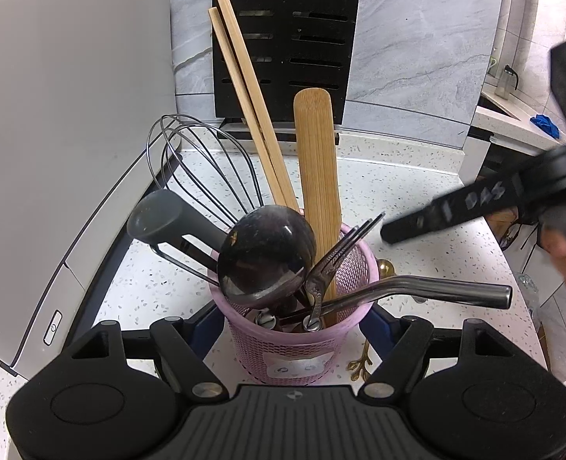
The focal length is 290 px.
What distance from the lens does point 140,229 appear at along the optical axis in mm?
76

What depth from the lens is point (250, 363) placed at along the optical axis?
16.0 centimetres

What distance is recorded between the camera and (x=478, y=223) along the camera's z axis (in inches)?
12.84

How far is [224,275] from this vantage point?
98 mm

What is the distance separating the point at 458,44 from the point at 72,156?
0.454 metres

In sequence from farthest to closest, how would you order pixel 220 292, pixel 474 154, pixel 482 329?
pixel 474 154 → pixel 220 292 → pixel 482 329

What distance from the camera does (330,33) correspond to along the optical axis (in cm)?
26.3

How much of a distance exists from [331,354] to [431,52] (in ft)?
1.256

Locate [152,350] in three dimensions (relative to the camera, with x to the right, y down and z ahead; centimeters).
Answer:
(-4.4, 4.0, 8.5)

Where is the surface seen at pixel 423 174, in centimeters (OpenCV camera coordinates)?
(21.1, -8.5, 40.1)

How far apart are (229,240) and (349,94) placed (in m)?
0.342

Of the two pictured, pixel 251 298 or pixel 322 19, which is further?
pixel 322 19

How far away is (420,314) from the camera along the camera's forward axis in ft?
0.758

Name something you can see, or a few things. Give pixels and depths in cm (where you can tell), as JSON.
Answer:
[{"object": "dark ladle", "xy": [265, 259], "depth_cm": 9.4}, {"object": "black knife block", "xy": [285, 44], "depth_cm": 27.7}, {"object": "gold utensil", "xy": [361, 361], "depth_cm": 20.0}, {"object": "wooden spatula", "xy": [316, 162], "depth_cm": 15.5}, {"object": "pink mesh utensil holder", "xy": [292, 350]}, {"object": "whisk", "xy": [208, 190], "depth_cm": 34.6}]

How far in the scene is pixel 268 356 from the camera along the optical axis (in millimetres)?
132

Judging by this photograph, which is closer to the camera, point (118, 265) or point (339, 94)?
point (118, 265)

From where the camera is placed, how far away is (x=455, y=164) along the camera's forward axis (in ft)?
1.305

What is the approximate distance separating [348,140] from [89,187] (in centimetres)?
33.2
